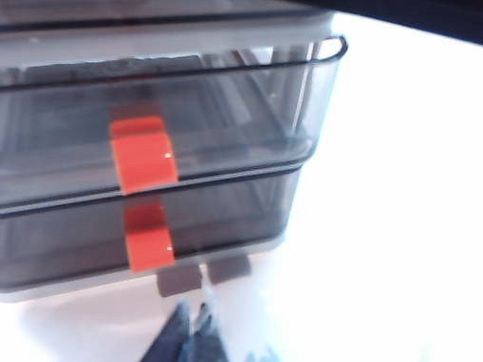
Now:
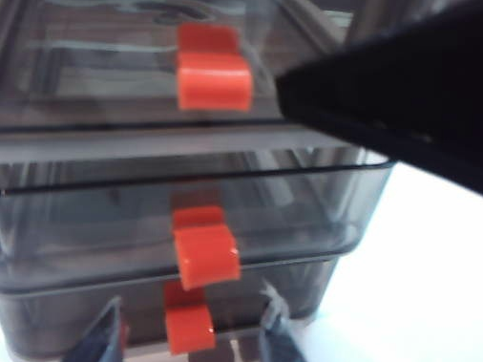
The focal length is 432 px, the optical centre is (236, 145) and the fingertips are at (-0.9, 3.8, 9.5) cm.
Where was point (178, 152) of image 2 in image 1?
[109, 54]
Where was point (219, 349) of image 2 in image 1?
[186, 272]
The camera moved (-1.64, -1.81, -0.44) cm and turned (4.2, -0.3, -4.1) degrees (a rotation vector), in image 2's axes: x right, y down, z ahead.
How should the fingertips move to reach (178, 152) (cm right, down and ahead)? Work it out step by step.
Same point in image 1: (109, 54)
Lens distortion: small
Without the rotation = (109, 54) rotated by (-4.2, 0.3, 4.1) degrees = (119, 78)
Parallax in y = 78 - 152 = -74 px
Pixels from centre = 78 - 145 = -67 px
Depth = (focal length · move down - pixels from centre · move ahead) / parallax = (432 · (-1.81) - (-67) · (-0.44)) / (-74) = (-781.92 - 29.48) / (-74) = -811.4 / (-74) = 11.0 cm
Right of the camera = (x - centre x) · depth / focal length = (178 - 236) · 11.0 / 432 = -1.5 cm
Down from the camera = (y - centre y) · depth / focal length = (152 - 145) · 11.0 / 432 = 0.2 cm
From the fingertips = (right, down, depth) - fingertips = (-1.5, 0.2, 11.0) - (-0.9, 3.8, 9.5) = (-0.6, -3.6, 1.5) cm
Between the fingers? no
